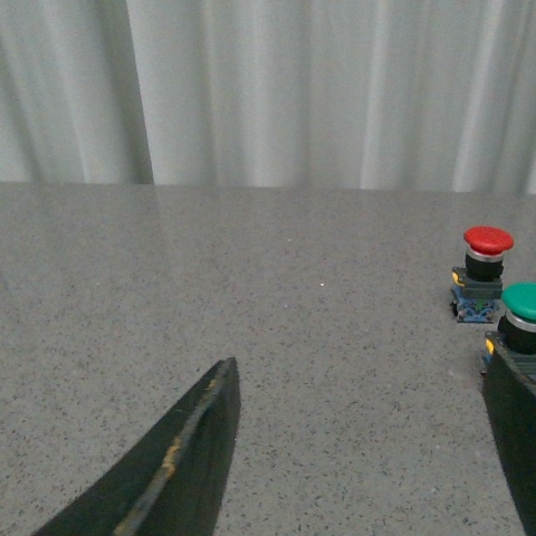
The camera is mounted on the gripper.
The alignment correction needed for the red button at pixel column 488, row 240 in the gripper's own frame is 5.0 inches to the right and 3.3 inches down.
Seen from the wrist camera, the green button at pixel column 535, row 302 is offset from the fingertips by 5.0 inches to the right.
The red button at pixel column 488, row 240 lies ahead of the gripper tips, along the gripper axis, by 9.2 inches.
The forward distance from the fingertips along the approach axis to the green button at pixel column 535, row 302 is 5.9 inches.
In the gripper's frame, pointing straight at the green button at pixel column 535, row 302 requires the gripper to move down.
